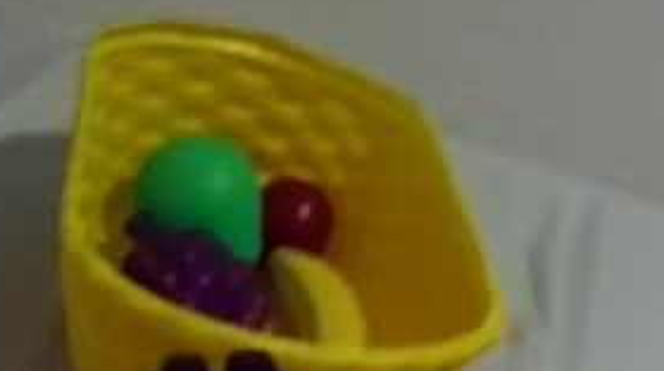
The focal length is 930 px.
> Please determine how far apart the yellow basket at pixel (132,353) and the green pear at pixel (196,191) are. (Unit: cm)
approximately 13.7 centimeters
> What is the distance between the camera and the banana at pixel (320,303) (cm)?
approximately 45.1 centimeters
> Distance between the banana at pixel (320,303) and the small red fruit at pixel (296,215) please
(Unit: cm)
approximately 7.6 centimeters
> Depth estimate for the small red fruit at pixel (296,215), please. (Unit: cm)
approximately 51.3 centimeters
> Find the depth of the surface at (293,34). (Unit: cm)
approximately 69.9 centimeters
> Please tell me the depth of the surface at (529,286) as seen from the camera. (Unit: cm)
approximately 58.5 centimeters
